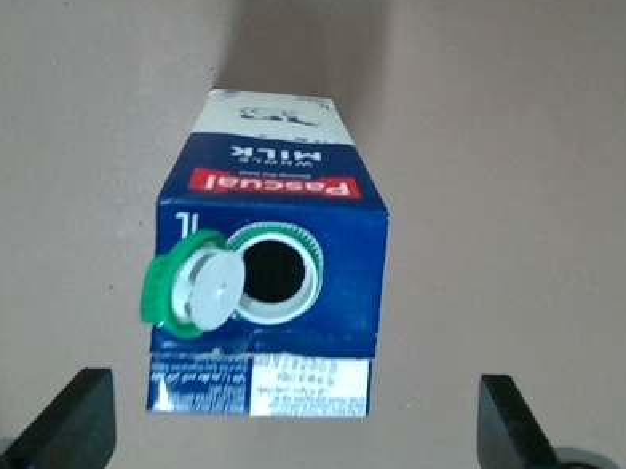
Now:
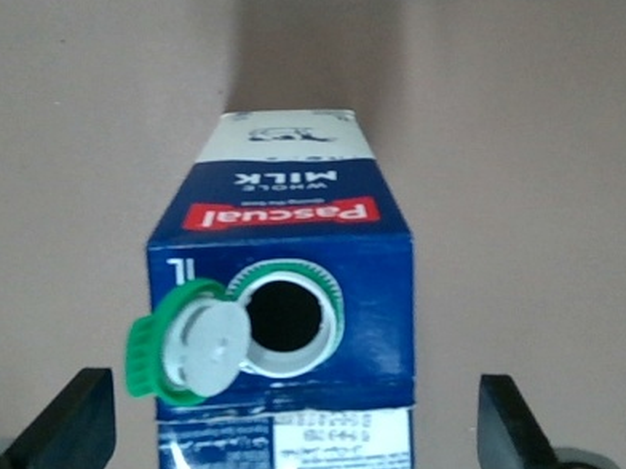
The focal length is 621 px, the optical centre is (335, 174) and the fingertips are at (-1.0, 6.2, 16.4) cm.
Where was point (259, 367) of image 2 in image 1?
[247, 313]
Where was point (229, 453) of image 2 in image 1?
[211, 387]
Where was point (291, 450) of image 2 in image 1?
[265, 388]
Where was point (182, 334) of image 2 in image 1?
[191, 274]
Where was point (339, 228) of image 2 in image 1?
[326, 201]
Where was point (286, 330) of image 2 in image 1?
[273, 284]
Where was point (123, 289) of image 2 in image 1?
[99, 246]
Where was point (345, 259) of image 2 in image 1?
[329, 228]
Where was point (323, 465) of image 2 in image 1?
[291, 403]
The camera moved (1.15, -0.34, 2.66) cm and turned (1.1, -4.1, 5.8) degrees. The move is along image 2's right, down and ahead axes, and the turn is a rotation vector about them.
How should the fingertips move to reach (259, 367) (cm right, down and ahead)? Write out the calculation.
Same point in image 1: (247, 313)
Lens distortion: small
With the camera's turn undone = (247, 313) rotated by (-1.1, 4.1, -5.8) degrees = (307, 331)
Parallax in x = 307 − 259 = 48 px
Pixels from centre = 307 − 335 = -28 px
Depth = (focal length × move right − pixels from centre × move ahead) / parallax = (621 × 1.15 − (-28) × 2.66) / 48 = (714.15 − (-74.48)) / 48 = 788.63 / 48 = 16.4 cm
Right of the camera = (x − centre x) × depth / focal length = (259 − 335) × 16.4 / 621 = -2.0 cm
Down from the camera = (y − centre y) × depth / focal length = (367 − 174) × 16.4 / 621 = 5.1 cm
Offset = (right, down, depth) − fingertips = (-2.0, 5.1, 16.4) − (-1.0, 6.2, 16.4) = (-1.0, -1.1, 0.0) cm
Between the fingers? maybe
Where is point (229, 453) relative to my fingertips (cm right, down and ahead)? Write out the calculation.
Same point in image 1: (211, 387)
Lens distortion: small
With the camera's turn undone = (211, 387) rotated by (-1.1, 4.1, -5.8) degrees = (278, 407)
Parallax in x = 278 − 229 = 49 px
Pixels from centre = 278 − 335 = -57 px
Depth = (focal length × move right − pixels from centre × move ahead) / parallax = (621 × 1.15 − (-57) × 2.66) / 49 = (714.15 − (-151.62)) / 49 = 865.77 / 49 = 17.7 cm
Right of the camera = (x − centre x) × depth / focal length = (229 − 335) × 17.7 / 621 = -3.0 cm
Down from the camera = (y − centre y) × depth / focal length = (453 − 174) × 17.7 / 621 = 8.0 cm
Offset = (right, down, depth) − fingertips = (-3.0, 8.0, 17.7) − (-1.0, 6.2, 16.4) = (-2.0, 1.8, 1.3) cm
Between the fingers? no
